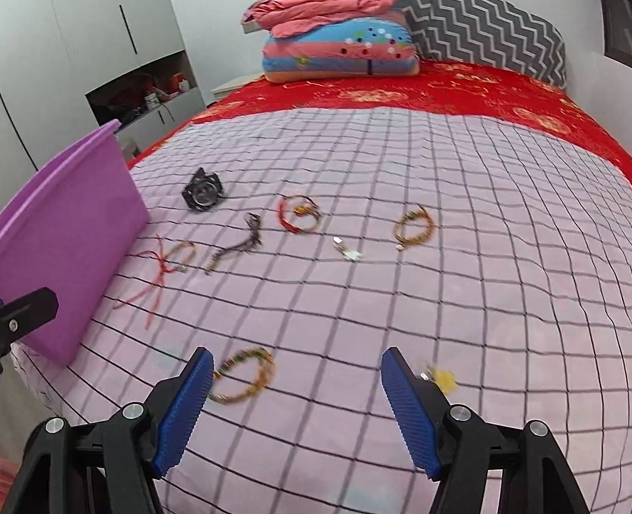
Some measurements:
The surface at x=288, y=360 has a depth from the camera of 24 centimeters.
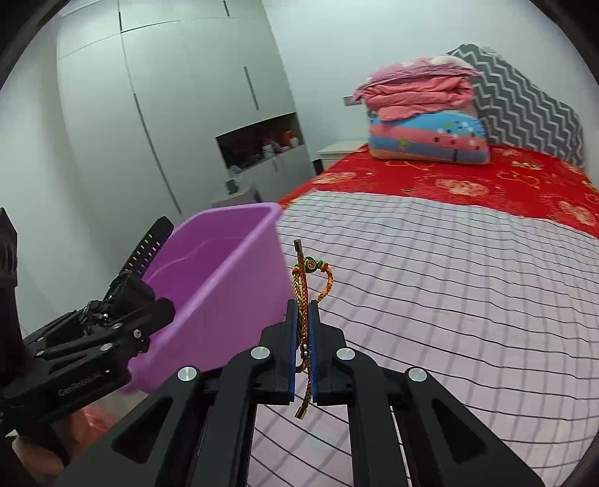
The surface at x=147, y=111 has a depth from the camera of 105 centimeters.
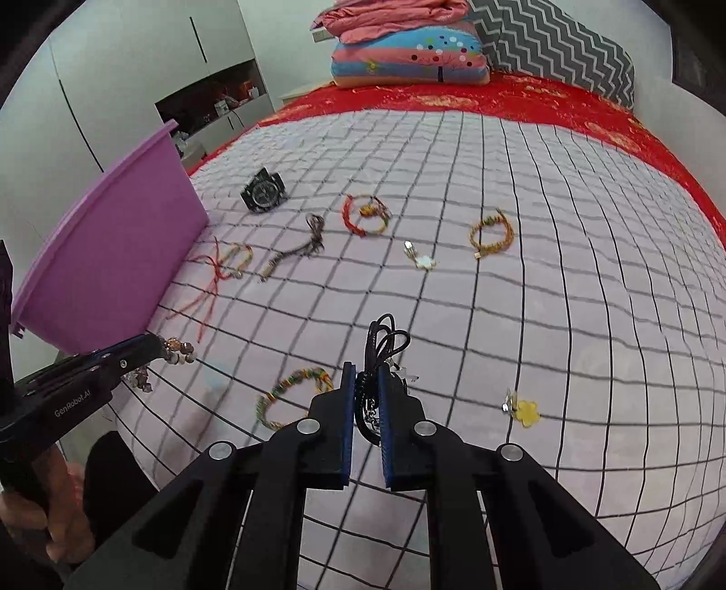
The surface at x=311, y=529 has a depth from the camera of 14 centimeters.
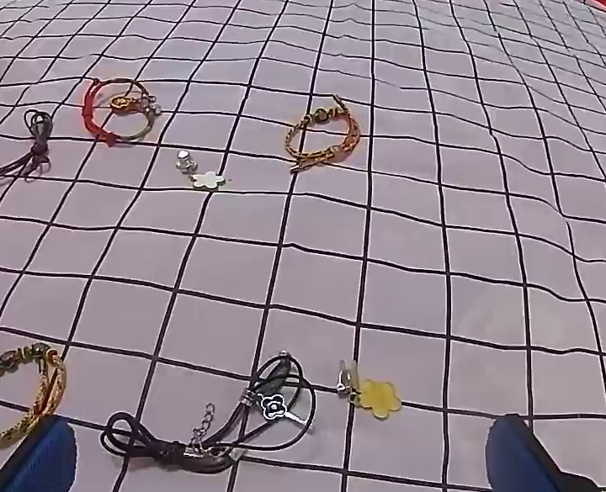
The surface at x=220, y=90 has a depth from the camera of 38 centimeters.
